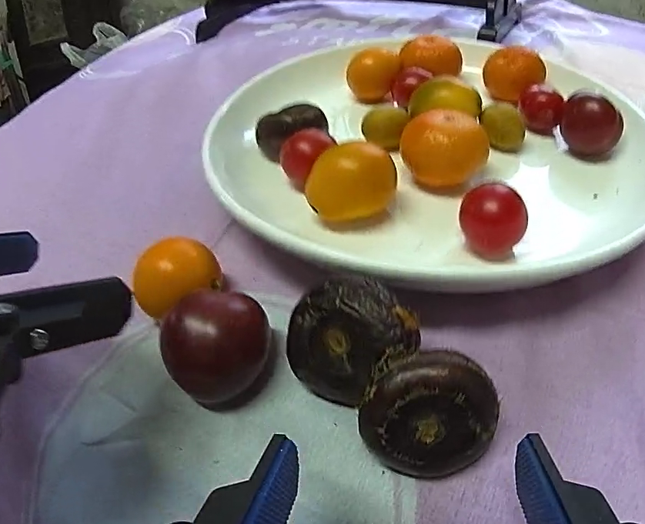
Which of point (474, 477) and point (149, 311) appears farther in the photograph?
point (149, 311)

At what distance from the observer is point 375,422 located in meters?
0.130

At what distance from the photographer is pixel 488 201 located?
185 mm

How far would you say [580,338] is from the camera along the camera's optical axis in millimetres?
168

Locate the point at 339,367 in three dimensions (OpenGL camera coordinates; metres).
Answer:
(0.005, -0.035, -0.155)

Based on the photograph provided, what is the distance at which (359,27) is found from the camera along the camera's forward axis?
45.3 cm

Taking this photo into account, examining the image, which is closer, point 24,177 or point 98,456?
point 98,456

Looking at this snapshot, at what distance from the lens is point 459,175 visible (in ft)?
0.719

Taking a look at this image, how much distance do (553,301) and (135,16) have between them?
66.65 inches

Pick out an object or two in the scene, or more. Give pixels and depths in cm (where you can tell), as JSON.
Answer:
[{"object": "dark purple-red tomato", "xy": [215, 345], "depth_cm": 15.5}, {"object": "round orange tomato", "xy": [176, 275], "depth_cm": 18.6}, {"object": "white oval ceramic plate", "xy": [622, 230]}]

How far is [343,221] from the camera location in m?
0.226

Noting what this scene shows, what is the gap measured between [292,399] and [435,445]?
0.060m

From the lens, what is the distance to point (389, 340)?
0.145 m

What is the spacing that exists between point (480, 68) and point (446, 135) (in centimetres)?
14.3

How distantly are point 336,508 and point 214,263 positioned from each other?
110 mm

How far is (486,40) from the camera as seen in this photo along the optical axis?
0.391 m

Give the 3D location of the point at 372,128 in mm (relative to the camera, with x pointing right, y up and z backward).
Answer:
(26, 75, -258)
